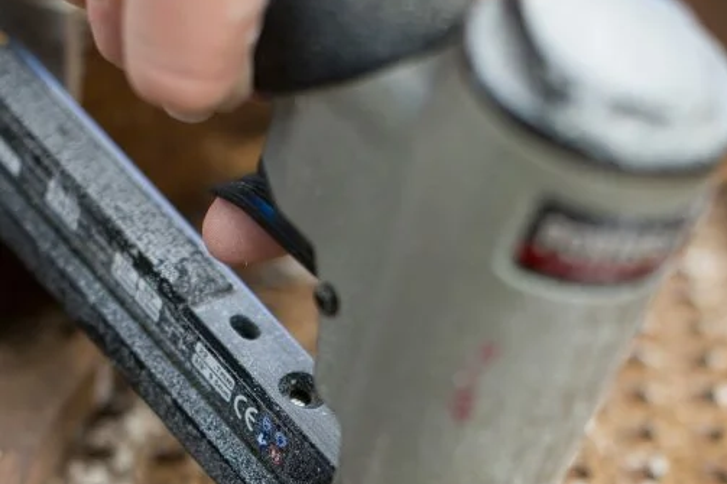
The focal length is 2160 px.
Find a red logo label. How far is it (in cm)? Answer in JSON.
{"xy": [599, 247], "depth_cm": 41.5}
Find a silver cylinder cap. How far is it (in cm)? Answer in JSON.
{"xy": [610, 70], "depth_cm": 40.2}
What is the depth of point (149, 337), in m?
0.572
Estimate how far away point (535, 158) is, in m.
0.403
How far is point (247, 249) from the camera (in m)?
0.514
